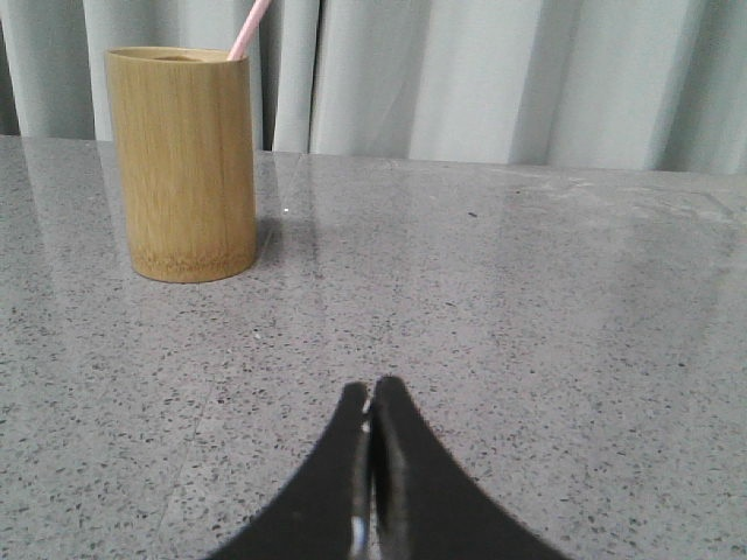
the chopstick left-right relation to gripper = left
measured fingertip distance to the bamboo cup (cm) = 23.9
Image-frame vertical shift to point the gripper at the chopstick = up
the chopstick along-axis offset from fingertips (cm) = 26.6
